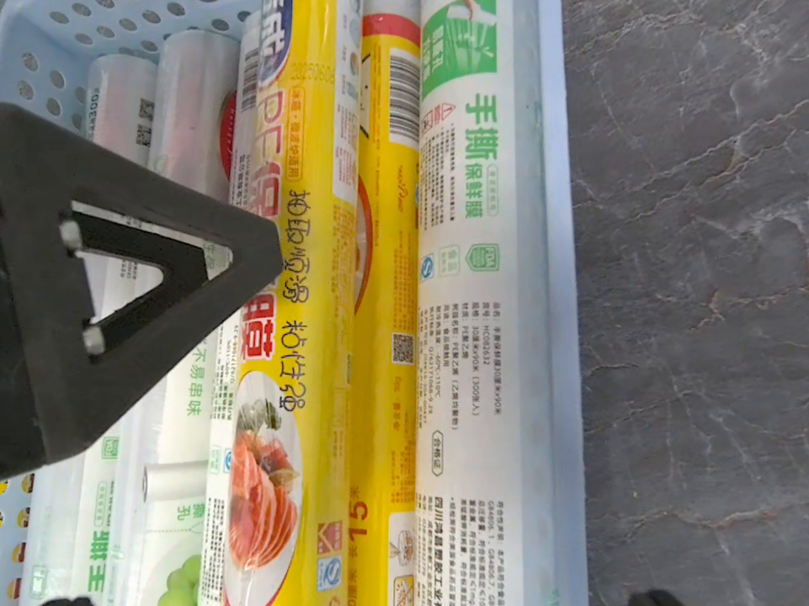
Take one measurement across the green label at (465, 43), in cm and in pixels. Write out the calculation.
True size ≈ 3.0 cm
Opposite edges: (422, 45), (497, 42)
Apparent size = √((497 - 422)² + (45 - 42)²) = 75 px
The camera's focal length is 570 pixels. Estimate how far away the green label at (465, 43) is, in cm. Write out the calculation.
Depth = focal length · true size / apparent size = 570 · 3.0 / 75 = 22.8 cm
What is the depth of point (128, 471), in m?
0.248
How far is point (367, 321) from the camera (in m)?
0.216
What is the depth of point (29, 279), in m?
0.114
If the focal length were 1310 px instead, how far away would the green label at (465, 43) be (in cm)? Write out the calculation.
Depth = focal length · true size / apparent size = 1310 · 3.0 / 75 = 52.4 cm
